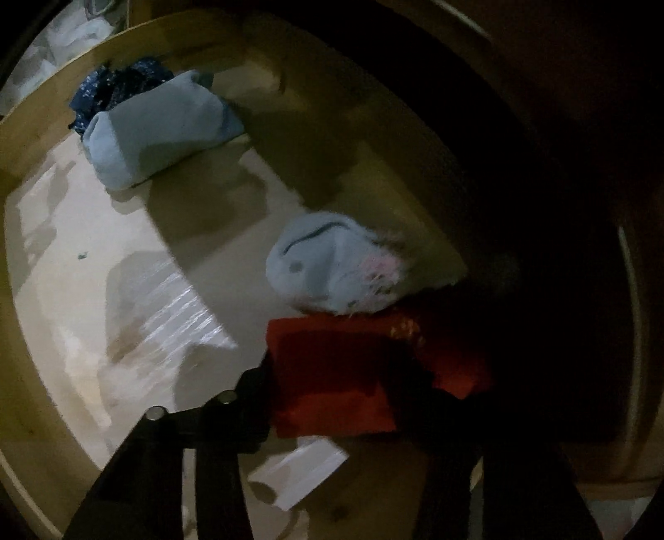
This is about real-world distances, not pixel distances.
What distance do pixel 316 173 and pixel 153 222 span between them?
0.333 feet

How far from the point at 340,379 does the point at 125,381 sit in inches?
4.27

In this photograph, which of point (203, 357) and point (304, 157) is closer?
point (203, 357)

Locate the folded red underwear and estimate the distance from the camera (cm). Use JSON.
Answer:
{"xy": [332, 374], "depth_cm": 9.5}

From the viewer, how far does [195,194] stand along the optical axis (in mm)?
123

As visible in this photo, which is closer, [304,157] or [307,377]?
[307,377]

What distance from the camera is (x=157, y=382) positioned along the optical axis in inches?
3.85

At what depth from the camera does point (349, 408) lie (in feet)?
0.293

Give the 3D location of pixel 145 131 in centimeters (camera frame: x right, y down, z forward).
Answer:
(-8.9, -7.2, 8.2)

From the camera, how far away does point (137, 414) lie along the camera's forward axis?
0.293 ft

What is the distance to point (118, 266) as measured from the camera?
0.329 ft

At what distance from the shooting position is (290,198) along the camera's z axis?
0.142 m

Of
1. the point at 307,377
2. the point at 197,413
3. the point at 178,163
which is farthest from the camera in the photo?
the point at 178,163

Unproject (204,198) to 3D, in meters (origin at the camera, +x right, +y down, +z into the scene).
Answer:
(-0.071, -0.046, 0.124)

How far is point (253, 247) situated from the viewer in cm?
12.9

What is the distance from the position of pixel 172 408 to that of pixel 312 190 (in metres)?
0.145

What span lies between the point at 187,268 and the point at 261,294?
0.041m

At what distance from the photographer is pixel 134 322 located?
0.100 meters
